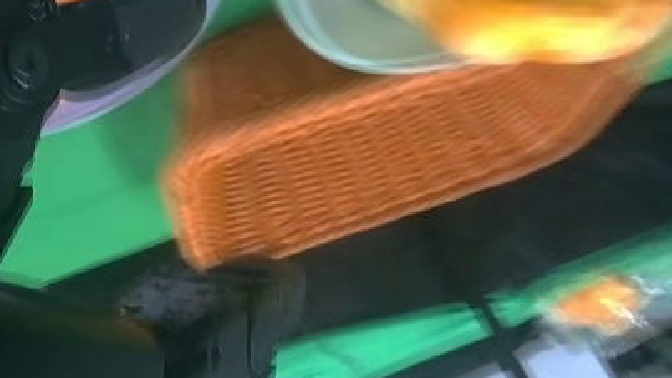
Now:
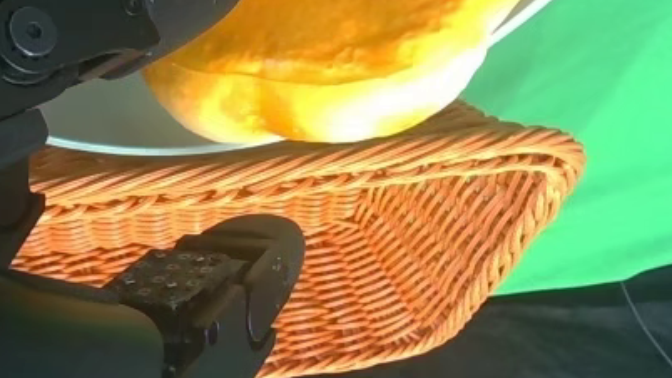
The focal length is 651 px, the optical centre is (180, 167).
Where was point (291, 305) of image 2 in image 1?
[455, 140]
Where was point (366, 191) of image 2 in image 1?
hidden
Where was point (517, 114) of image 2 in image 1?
out of view
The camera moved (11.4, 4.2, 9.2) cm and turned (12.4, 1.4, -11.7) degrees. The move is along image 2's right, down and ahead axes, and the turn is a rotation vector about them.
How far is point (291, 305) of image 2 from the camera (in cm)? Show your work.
Same point in image 1: (455, 140)
Lens distortion: small
With the camera's turn undone = (455, 140) rotated by (-12.4, -1.4, 11.7) degrees = (428, 337)
Parallax in x = 428 - 291 = 137 px
Pixels from centre = 428 - 180 = 248 px
Depth = (focal length · move right - pixels from centre · move ahead) / parallax = (651 · 11.4 - 248 · 9.2) / 137 = (7421.4 - 2281.6) / 137 = 5139.8 / 137 = 37.5 cm
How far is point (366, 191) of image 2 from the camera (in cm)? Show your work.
Same point in image 1: hidden, so can't triangulate
Estimated depth ≈ 36.3 cm
